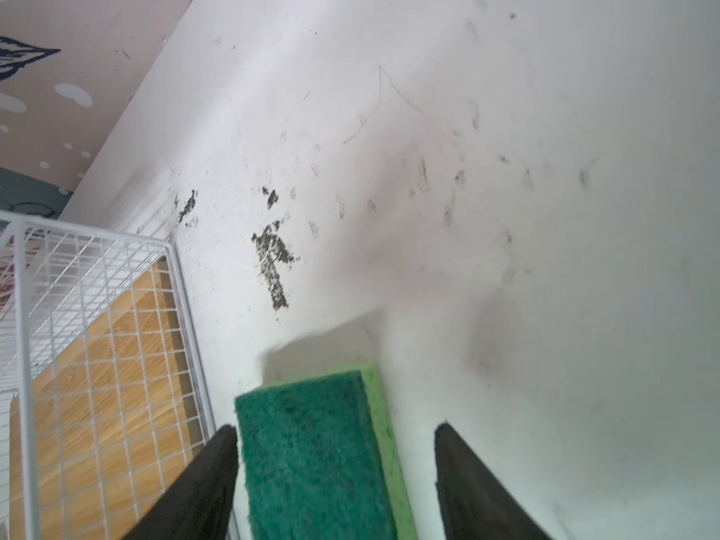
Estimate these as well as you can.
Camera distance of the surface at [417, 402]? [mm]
The depth is 129 mm.
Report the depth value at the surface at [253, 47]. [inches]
The surface at [253, 47] sits about 7.5 in away.
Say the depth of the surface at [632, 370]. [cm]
About 10.1 cm.
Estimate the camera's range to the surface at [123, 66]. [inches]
Close to 10.6 in.
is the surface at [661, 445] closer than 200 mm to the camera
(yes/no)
yes
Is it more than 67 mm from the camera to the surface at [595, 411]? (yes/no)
yes
